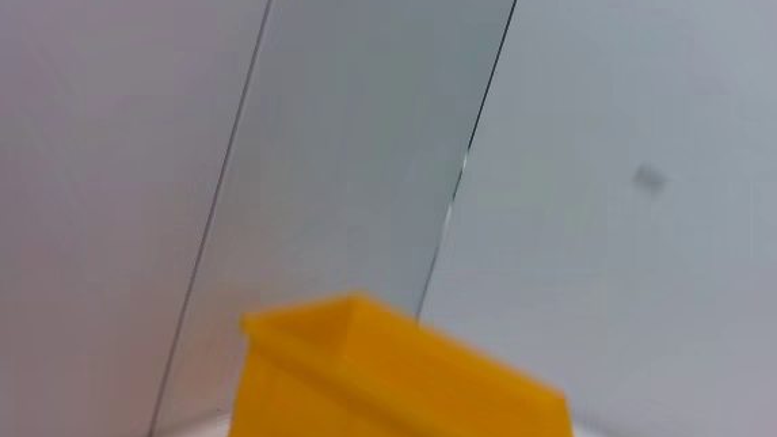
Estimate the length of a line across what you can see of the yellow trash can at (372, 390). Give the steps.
Actual size: about 21.5 cm
Opposite edges: (237, 390), (556, 390)
Size in the image = 556 - 237 = 319 px
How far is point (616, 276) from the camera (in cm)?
85.7
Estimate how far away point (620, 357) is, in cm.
85.9
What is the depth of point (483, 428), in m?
0.591
